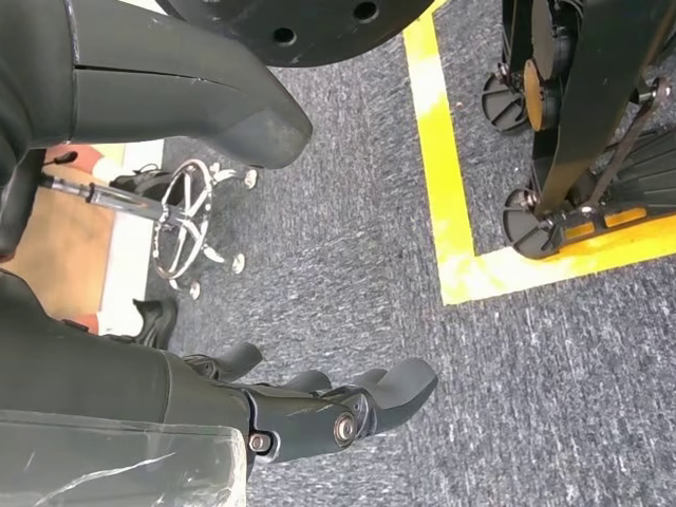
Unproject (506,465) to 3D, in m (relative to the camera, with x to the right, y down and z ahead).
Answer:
(0.204, 0.257, 0.585)

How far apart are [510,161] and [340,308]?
0.352 m

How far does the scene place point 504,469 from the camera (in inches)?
23.03

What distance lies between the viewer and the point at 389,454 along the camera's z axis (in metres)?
0.694

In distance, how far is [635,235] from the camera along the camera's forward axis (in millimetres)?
538

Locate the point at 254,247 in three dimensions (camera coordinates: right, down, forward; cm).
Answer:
(-17.9, -1.2, 99.2)

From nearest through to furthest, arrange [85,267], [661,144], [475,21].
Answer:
[661,144]
[475,21]
[85,267]

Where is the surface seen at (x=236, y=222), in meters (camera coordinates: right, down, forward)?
(-0.230, -0.070, 1.052)

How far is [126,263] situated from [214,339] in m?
0.377

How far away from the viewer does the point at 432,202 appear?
72.5 cm

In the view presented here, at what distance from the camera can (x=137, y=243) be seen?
1.223 m

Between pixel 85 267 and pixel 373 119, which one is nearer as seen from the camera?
pixel 373 119

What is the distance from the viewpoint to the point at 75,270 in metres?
1.132

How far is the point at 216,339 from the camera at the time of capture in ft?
3.380

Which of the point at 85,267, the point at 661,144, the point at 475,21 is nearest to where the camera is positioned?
the point at 661,144

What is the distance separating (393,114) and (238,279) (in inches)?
18.56

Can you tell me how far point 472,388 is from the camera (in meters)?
0.630

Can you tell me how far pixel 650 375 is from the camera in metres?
0.506

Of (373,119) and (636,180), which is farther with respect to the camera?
(373,119)

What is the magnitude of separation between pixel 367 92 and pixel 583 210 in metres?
0.457

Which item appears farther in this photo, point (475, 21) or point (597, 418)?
point (475, 21)

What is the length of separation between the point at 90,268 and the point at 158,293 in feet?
0.602

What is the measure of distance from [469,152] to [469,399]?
13.64 inches
